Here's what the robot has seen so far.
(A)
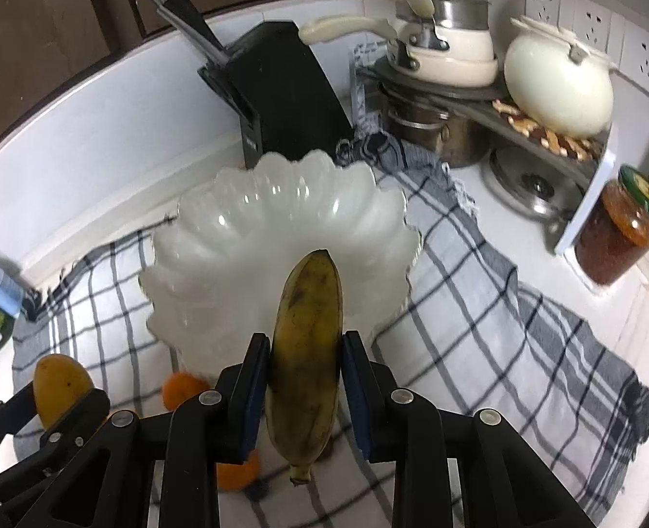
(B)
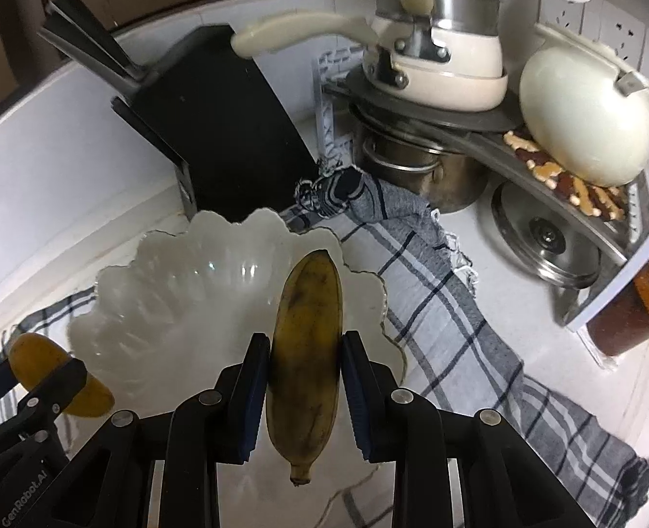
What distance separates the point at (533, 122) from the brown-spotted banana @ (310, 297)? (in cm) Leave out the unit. 27.7
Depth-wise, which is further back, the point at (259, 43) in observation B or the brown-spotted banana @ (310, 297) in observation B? point at (259, 43) in observation B
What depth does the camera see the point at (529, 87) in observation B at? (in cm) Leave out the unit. 19.6
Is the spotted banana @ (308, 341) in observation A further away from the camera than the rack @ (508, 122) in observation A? No.
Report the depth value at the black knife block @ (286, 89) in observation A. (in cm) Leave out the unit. 32.5
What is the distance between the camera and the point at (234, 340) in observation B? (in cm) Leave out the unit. 26.1
